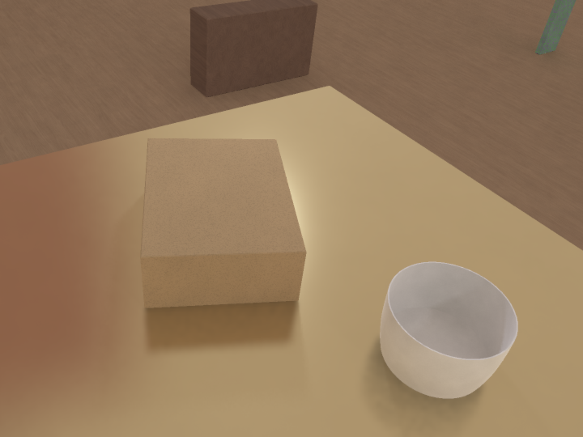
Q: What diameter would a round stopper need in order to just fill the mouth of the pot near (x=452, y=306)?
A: 104 mm
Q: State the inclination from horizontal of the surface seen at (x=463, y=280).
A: 89 degrees
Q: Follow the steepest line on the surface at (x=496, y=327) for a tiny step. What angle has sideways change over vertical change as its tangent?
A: 5 degrees
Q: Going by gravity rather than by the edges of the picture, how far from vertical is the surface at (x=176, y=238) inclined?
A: 90 degrees
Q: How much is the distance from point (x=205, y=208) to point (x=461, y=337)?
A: 261 mm
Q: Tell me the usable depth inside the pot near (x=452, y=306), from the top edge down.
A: 54 mm
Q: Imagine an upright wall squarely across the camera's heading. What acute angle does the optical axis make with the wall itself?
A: 51 degrees
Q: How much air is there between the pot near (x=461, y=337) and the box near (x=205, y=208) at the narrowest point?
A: 76 mm
